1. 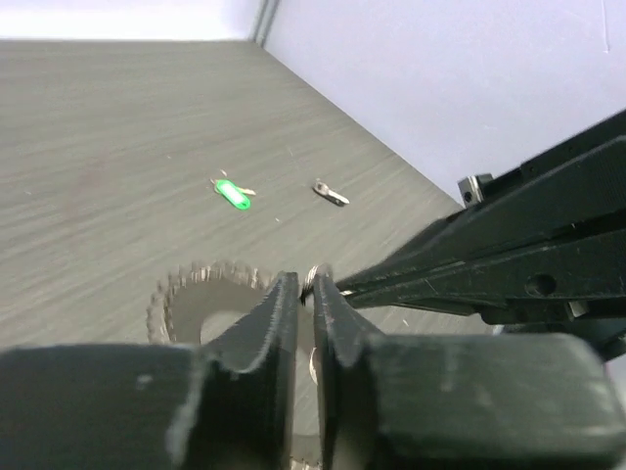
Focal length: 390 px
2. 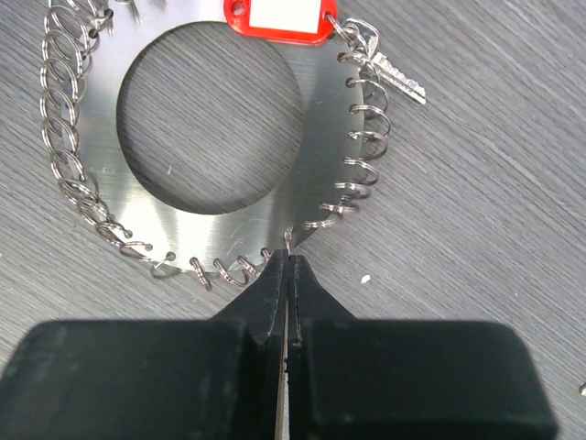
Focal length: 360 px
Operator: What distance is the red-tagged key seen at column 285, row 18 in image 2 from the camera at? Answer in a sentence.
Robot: The red-tagged key seen at column 285, row 18 in image 2 appears at a camera distance of 15.1 centimetres.
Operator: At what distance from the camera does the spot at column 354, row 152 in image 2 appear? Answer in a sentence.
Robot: Looking through the camera, the spot at column 354, row 152 in image 2 is about 17.0 centimetres away.
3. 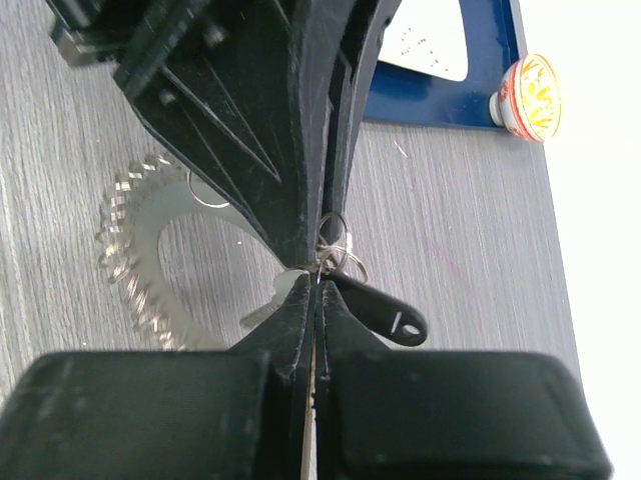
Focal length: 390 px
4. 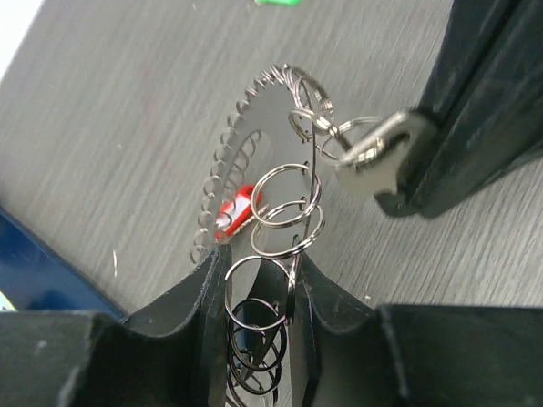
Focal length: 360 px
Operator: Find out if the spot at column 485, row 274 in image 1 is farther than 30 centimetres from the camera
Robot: no
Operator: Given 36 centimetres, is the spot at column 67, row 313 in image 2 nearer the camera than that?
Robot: yes
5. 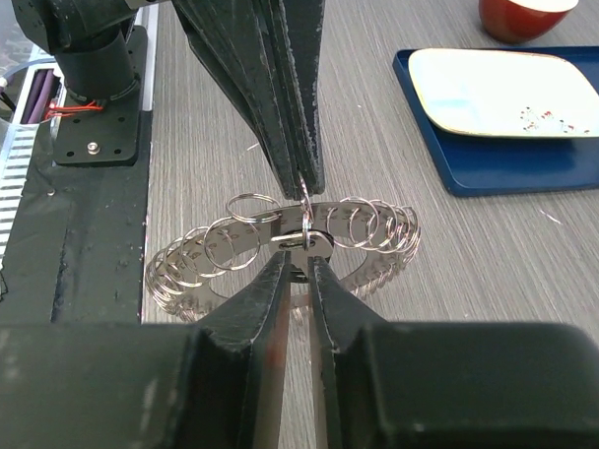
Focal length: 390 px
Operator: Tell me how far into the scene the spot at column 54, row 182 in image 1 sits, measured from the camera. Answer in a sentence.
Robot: Along the camera's viewing axis, the spot at column 54, row 182 in image 1 is 36.5 centimetres out.
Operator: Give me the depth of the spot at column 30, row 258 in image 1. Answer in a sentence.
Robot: Looking through the camera, the spot at column 30, row 258 in image 1 is about 30.7 centimetres away.
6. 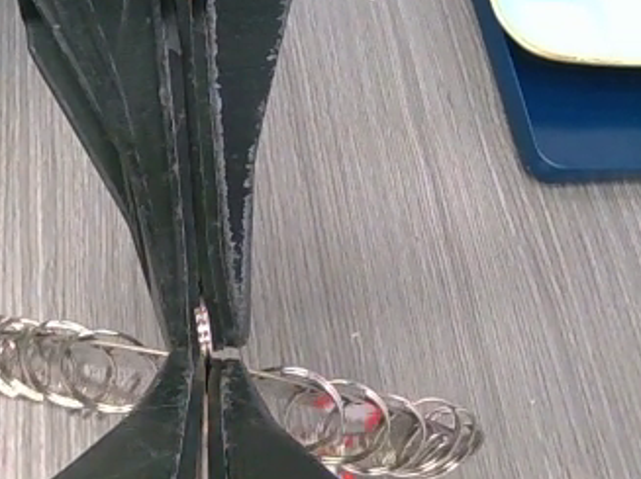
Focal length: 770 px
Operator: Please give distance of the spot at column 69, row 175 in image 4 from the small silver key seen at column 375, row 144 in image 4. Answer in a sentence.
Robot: The 3D distance between the spot at column 69, row 175 in image 4 and the small silver key seen at column 375, row 144 in image 4 comes to 34.8 centimetres.
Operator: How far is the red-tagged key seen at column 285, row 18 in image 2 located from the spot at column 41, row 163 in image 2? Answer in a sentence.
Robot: As the crow flies, the red-tagged key seen at column 285, row 18 in image 2 to the spot at column 41, row 163 in image 2 is 13.6 centimetres.
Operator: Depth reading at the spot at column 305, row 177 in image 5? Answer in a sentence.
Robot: The depth of the spot at column 305, row 177 in image 5 is 13.9 centimetres.
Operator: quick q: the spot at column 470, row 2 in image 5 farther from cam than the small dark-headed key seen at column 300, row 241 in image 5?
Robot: yes
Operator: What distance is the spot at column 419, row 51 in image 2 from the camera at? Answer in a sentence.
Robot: Along the camera's viewing axis, the spot at column 419, row 51 in image 2 is 16.5 centimetres out.
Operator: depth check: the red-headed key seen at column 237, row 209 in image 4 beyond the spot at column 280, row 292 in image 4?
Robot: yes
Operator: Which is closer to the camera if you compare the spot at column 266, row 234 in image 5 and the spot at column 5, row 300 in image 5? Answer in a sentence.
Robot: When the spot at column 266, row 234 in image 5 and the spot at column 5, row 300 in image 5 are compared by distance to the camera, the closer is the spot at column 266, row 234 in image 5.
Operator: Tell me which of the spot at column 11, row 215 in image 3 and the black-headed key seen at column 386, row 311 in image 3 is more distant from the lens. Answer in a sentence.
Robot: Checking the spot at column 11, row 215 in image 3 against the black-headed key seen at column 386, row 311 in image 3, the farther from the camera turns out to be the spot at column 11, row 215 in image 3.
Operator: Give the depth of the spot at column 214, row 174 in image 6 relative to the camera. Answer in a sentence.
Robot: Looking through the camera, the spot at column 214, row 174 in image 6 is about 12.8 centimetres away.
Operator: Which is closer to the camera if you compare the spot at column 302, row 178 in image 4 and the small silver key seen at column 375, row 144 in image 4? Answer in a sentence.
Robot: Between the spot at column 302, row 178 in image 4 and the small silver key seen at column 375, row 144 in image 4, the one more in the foreground is the small silver key seen at column 375, row 144 in image 4.
